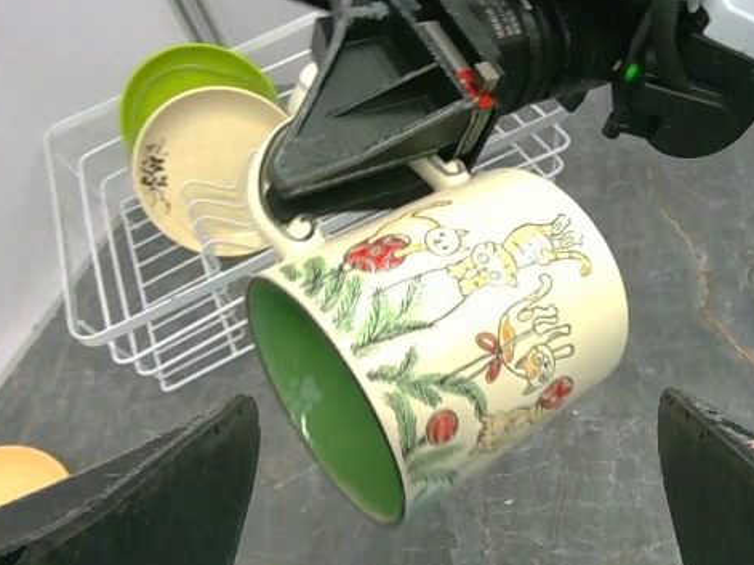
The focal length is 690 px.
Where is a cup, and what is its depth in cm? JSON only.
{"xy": [436, 316], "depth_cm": 22.0}
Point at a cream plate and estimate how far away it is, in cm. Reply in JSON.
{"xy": [200, 140], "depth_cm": 60.2}
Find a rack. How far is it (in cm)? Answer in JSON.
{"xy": [172, 348], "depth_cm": 59.9}
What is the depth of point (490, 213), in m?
0.247
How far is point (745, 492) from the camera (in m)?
0.101
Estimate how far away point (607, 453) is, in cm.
46.4
